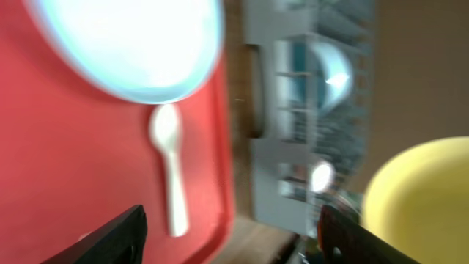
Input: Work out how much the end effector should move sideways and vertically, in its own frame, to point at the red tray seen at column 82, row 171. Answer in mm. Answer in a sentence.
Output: The gripper should go 128 mm to the left and 44 mm down.
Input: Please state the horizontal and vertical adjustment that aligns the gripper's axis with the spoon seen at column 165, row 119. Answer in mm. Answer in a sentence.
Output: Move the gripper 72 mm to the left and 25 mm down.
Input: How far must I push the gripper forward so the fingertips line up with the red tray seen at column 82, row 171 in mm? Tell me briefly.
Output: 93 mm.
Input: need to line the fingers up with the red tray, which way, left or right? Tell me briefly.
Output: It's left for the red tray.
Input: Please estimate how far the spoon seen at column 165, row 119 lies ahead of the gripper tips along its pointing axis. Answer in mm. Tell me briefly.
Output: Approx. 158 mm.
